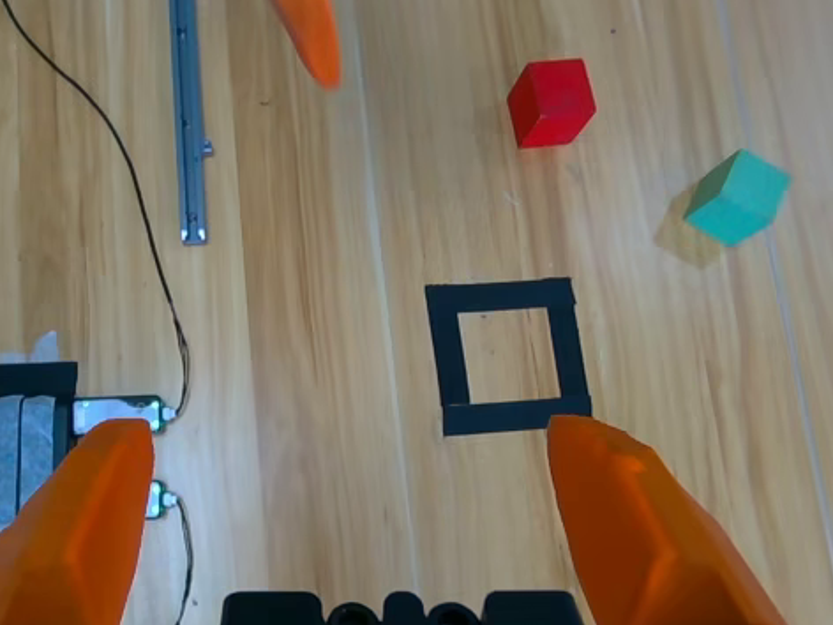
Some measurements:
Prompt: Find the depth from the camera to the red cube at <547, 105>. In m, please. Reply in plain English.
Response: The depth of the red cube at <547, 105> is 0.451 m.

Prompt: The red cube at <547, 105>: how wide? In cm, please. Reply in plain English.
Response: A grasp on the red cube at <547, 105> requires a jaw opening of about 5.7 cm.

